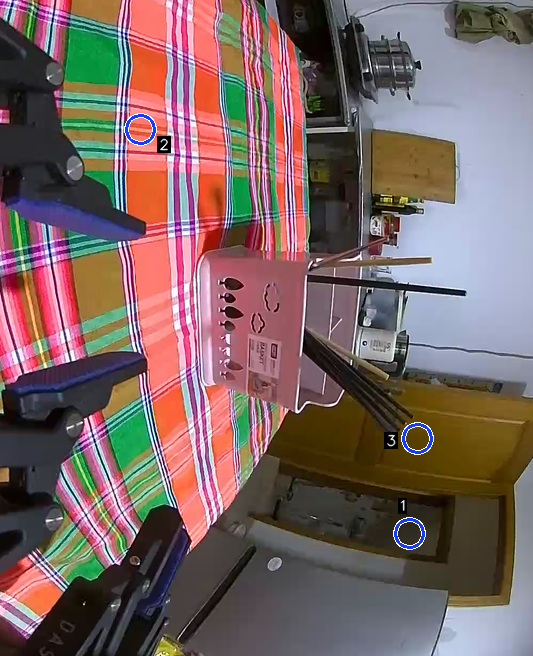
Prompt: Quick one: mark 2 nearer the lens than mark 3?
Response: yes

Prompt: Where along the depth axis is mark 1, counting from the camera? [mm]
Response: 2812 mm

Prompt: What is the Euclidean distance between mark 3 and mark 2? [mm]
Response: 1859 mm

